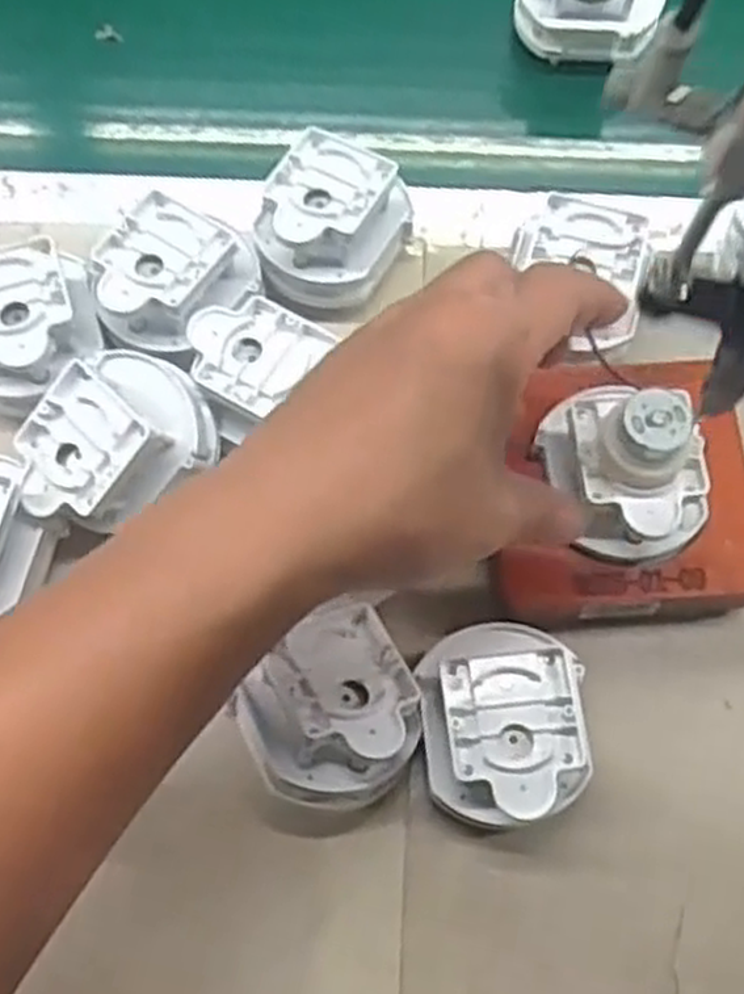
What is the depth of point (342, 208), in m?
0.409
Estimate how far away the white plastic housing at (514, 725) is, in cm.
35.6
